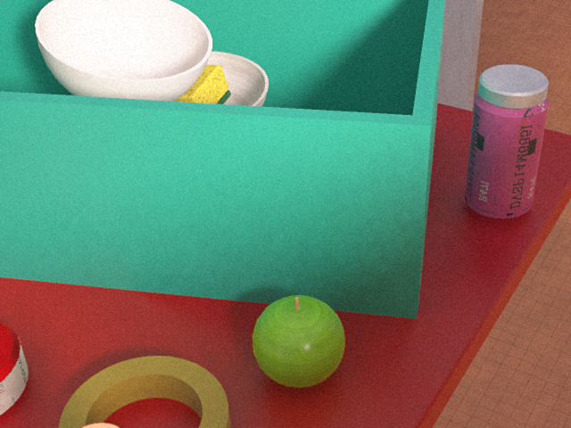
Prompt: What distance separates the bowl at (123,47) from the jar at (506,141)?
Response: 0.347 m

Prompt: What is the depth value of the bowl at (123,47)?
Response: 0.767 m

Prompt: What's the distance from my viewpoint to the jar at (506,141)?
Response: 0.697 m

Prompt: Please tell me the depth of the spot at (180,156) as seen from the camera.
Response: 0.604 m

